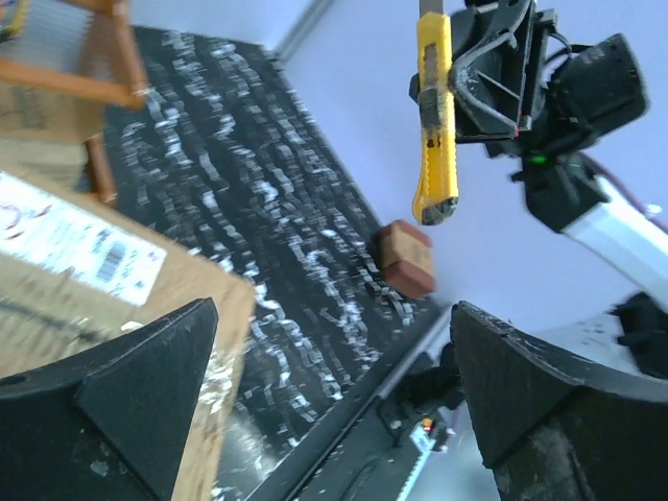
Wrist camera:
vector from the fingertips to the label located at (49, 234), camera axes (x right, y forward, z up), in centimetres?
(-18.5, 11.4, 3.2)
